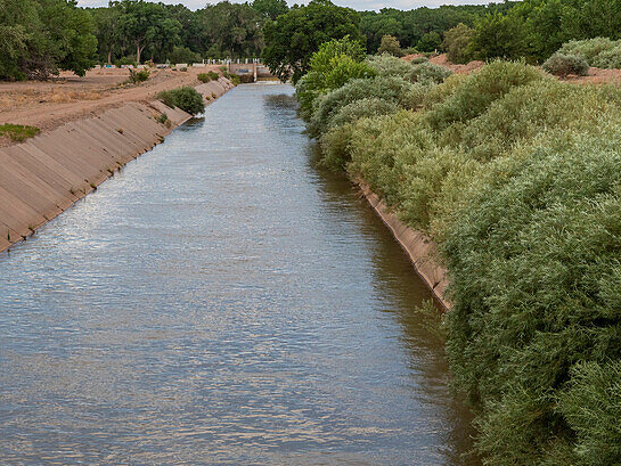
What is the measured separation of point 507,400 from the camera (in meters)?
10.8

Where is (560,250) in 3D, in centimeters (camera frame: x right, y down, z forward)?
(251, 16, 1068)

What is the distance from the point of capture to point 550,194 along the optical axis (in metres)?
12.5

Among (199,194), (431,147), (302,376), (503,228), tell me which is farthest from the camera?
(199,194)

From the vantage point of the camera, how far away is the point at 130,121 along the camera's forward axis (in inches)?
2307

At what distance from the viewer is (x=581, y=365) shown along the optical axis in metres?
9.93

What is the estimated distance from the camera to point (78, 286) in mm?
21112

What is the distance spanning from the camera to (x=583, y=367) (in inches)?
391

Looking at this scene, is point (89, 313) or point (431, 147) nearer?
point (89, 313)

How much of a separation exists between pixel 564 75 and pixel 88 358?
48.4 meters

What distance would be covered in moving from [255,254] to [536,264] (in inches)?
568

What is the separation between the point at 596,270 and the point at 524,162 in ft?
16.0

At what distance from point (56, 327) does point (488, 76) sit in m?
18.5

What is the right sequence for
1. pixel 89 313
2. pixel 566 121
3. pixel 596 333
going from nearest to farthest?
pixel 596 333 < pixel 89 313 < pixel 566 121

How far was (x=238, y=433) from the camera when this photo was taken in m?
13.1

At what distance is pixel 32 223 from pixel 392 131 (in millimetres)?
13638

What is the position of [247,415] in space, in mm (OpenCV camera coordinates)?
(-848, 2436, 13751)

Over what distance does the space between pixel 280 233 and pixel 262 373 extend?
12918 mm

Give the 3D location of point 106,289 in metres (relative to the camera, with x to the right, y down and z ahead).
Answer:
(-4.22, 1.19, 20.84)

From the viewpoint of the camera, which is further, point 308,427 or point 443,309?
point 443,309

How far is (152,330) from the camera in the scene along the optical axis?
702 inches

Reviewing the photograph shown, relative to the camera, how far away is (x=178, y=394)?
569 inches

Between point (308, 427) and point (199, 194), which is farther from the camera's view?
point (199, 194)
